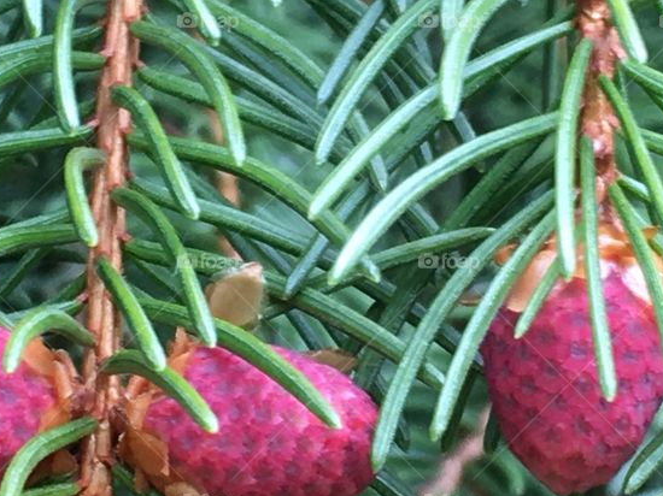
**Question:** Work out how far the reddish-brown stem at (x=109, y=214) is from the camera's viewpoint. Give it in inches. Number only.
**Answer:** 7.1

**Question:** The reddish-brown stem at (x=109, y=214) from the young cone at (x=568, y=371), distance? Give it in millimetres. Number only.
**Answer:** 38

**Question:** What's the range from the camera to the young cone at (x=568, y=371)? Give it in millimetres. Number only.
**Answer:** 170

